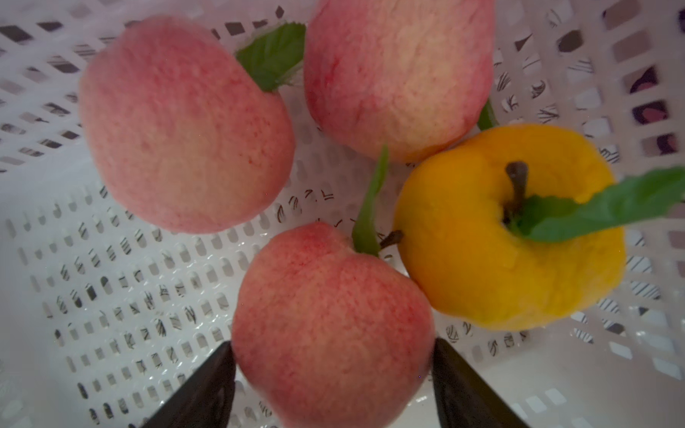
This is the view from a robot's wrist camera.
In this photo, of the pink peach @ (329, 322) and the spot at (205, 281), the more distant one is the spot at (205, 281).
Comparing the spot at (56, 335) with the spot at (276, 332), the nearer to the camera is the spot at (276, 332).
Measured from the camera, the yellow fruit @ (508, 243) is 8 centimeters away.
The spot at (432, 296) sits 10 centimeters from the camera.
Judging by eye, the spot at (211, 218) is 9 centimeters from the camera.
In camera coordinates, the spot at (283, 202) has a depth of 14 centimeters.
From the lens, the spot at (422, 281) is about 10 centimeters away.
